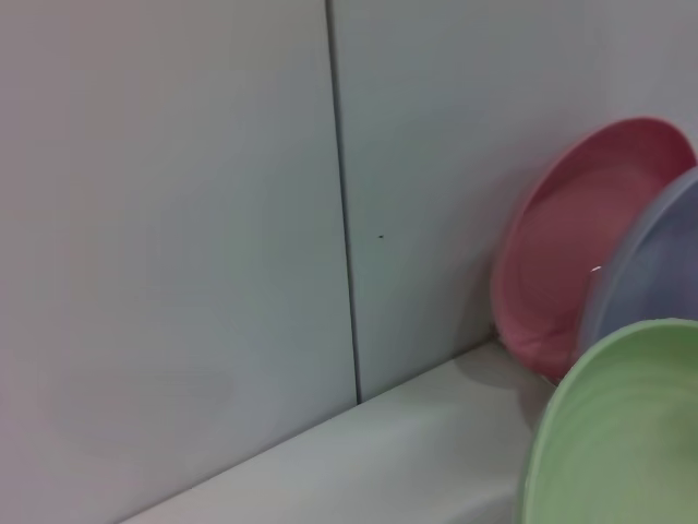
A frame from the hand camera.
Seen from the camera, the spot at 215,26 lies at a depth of 13 inches.
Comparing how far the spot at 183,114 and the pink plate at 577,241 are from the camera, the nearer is the spot at 183,114.
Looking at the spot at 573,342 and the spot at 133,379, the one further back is the spot at 573,342.
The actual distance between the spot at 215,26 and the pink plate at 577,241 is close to 12 inches.
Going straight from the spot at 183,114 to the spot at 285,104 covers 2 inches.
